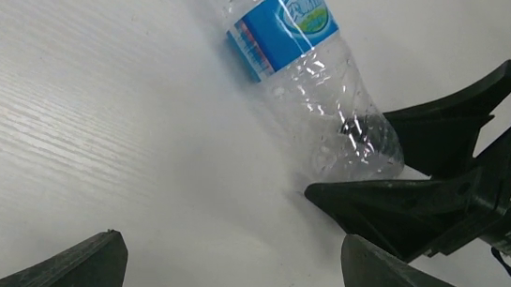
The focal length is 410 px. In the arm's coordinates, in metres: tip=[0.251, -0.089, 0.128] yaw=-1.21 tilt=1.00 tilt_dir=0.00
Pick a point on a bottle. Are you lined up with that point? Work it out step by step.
Bottle: at (281, 27)
Where the gripper would land if lowered straight down: (145, 224)
Gap right in the image: about 0.068 m
Gap up in the image: about 0.122 m
Image right, in the arm's axes = (cos(yaw), sin(yaw)) = (cos(-1.21), sin(-1.21)) = (0.353, -0.936)
Image up, in the arm's axes = (-sin(yaw), cos(yaw)) = (0.936, 0.353)
Move = gap right * image right + gap up * image up = 0.068 * (0.353, -0.936) + 0.122 * (0.936, 0.353) = (0.138, -0.021) m
New position = tip + move = (0.251, -0.089) + (0.138, -0.021) = (0.389, -0.110) m
Length of the move = sqrt(0.138^2 + (-0.021)^2) = 0.140 m
Lined up (within 0.02 m)? 0.140 >= 0.02, so no
